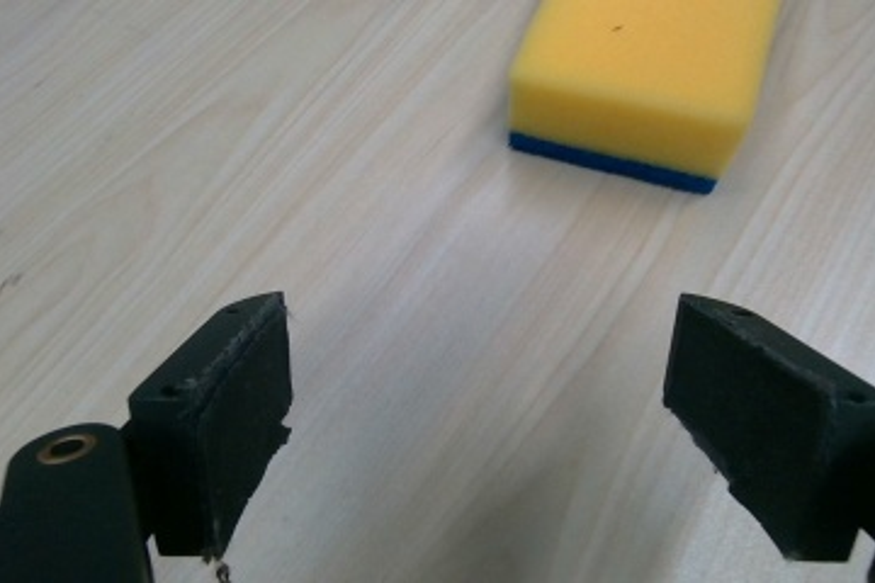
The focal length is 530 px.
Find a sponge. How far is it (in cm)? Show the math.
Position in the image: (638, 71)
Edges: (524, 46), (753, 101)
Apparent span = √((753 − 524)² + (101 − 46)²) = 236 px
Real span ≈ 6.6 cm
Distance from the camera = focal length × real span / apparent span = 530 × 6.6 / 236 = 14.8 cm
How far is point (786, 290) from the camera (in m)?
0.154
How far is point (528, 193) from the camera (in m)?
0.179
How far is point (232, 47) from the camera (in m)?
0.232
